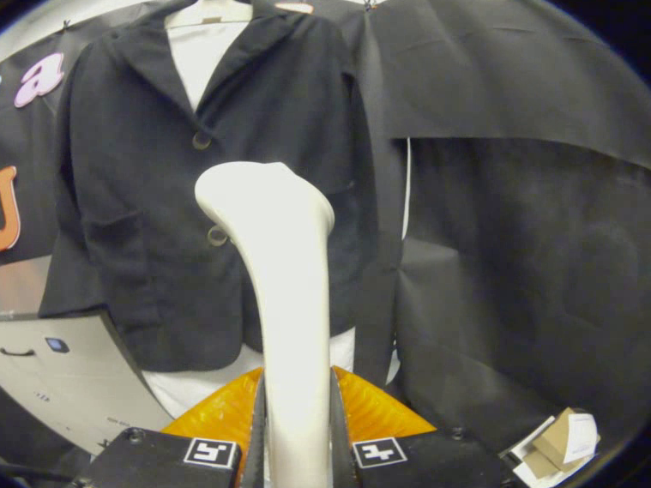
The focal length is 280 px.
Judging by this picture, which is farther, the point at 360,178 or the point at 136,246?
the point at 360,178

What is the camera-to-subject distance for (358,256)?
37.7 cm

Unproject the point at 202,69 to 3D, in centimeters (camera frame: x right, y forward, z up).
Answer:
(-14.6, 25.3, 25.7)

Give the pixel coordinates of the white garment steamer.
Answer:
(281,290)

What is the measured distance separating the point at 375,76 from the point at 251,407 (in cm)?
108.6

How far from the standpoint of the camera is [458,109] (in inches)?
23.06

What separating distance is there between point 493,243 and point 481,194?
0.527 ft

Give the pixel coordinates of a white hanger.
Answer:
[213, 9]

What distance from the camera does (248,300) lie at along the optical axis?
1.071 ft

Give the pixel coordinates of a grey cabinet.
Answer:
(45, 358)

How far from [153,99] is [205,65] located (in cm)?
8.8

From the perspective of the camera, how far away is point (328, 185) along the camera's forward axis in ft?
1.123

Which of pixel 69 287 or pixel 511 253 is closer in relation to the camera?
pixel 69 287

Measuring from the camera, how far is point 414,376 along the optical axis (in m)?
0.985

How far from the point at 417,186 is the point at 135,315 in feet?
3.033

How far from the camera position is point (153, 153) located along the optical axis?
245mm

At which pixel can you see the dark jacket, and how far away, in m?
(157, 187), 0.256 m

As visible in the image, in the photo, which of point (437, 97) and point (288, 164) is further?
point (437, 97)

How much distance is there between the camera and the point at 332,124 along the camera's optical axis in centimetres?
33.2

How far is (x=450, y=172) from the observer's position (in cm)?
78.3

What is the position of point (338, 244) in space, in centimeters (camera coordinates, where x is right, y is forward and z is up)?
(1.7, 35.9, 0.0)
